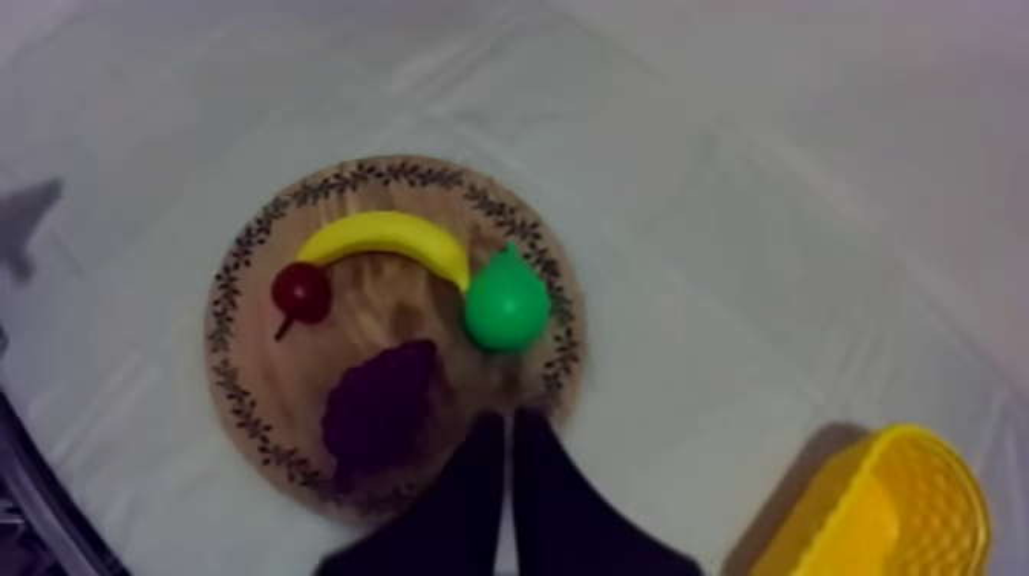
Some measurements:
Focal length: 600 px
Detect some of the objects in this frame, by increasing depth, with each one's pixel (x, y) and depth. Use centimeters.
- purple toy grapes: [372, 420]; 38.1 cm
- red toy cherry: [302, 291]; 41.6 cm
- green toy pear: [507, 307]; 41.7 cm
- round wooden plate: [268, 396]; 41.9 cm
- yellow plastic basket: [901, 500]; 44.8 cm
- yellow toy banana: [412, 236]; 45.1 cm

